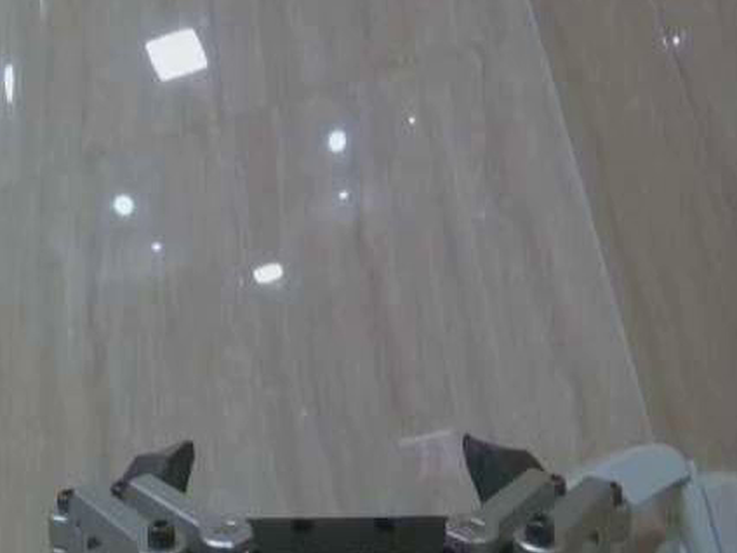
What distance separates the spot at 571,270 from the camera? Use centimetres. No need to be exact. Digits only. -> 68
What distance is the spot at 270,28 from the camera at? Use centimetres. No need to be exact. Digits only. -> 82
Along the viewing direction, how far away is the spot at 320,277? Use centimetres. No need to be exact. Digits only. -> 69
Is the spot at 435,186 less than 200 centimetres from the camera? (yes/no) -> yes
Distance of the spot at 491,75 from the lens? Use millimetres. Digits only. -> 768
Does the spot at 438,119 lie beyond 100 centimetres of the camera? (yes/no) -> no
